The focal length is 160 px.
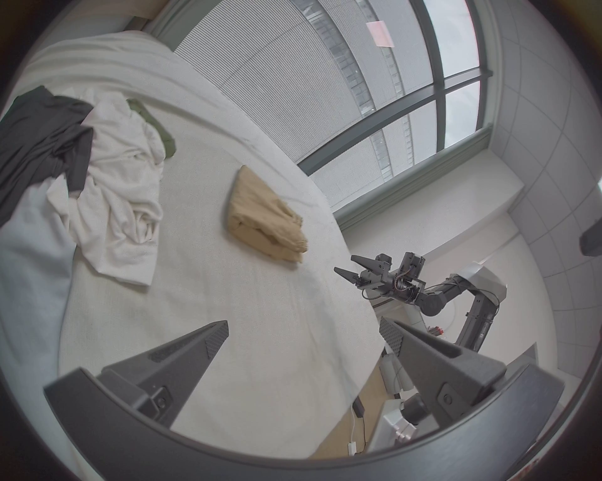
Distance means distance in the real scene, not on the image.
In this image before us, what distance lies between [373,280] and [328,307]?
20.4 cm

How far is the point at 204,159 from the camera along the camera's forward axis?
331mm

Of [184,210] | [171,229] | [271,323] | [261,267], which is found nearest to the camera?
[171,229]

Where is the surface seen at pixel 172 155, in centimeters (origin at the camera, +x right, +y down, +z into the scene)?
(-25.5, -17.1, 24.9)

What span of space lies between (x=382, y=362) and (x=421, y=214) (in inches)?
81.50

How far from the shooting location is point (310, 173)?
4.570 feet

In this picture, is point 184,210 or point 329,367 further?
point 329,367

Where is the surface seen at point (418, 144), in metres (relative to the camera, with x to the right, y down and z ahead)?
(1.281, -1.051, 1.355)

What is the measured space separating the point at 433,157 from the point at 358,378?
217.8 cm

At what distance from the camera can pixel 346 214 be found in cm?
189.0

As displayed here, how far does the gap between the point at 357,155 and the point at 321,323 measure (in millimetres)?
1489

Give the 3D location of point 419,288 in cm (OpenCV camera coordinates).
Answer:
(30.2, 12.1, 34.6)

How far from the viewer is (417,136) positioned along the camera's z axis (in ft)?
4.181

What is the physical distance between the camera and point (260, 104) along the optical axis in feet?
2.948

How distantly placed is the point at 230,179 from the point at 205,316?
0.332m

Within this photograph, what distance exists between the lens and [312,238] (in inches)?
26.87

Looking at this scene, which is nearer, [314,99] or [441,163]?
[314,99]

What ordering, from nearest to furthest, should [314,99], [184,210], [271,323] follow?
[184,210] < [271,323] < [314,99]

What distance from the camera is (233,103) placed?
722mm

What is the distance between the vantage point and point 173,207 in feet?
0.728

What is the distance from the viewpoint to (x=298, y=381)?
0.255 metres

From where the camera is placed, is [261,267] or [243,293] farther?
[261,267]

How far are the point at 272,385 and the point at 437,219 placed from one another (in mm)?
2228
